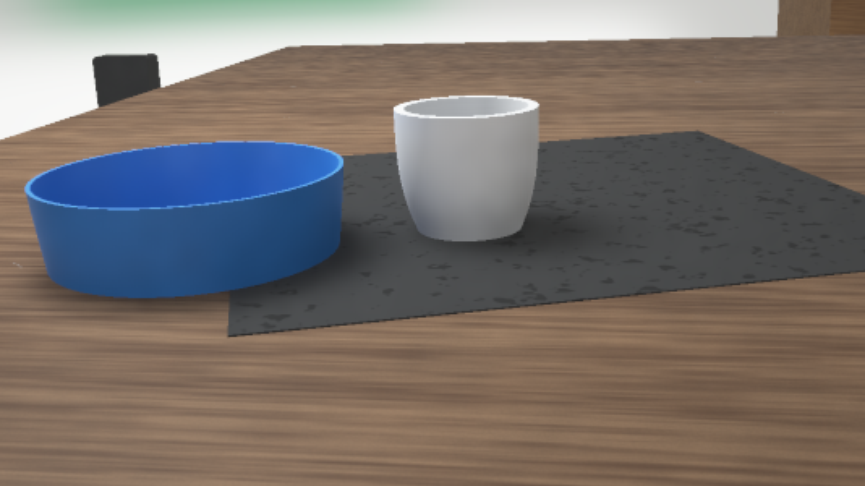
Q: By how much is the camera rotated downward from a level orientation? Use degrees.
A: about 17°
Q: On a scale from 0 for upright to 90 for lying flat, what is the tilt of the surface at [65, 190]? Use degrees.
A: about 6°
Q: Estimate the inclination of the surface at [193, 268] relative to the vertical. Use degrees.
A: about 7°
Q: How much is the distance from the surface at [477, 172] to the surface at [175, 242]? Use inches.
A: about 4.5 inches
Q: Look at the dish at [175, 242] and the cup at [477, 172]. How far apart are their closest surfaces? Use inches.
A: about 0.9 inches
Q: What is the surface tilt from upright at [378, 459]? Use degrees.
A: about 90°
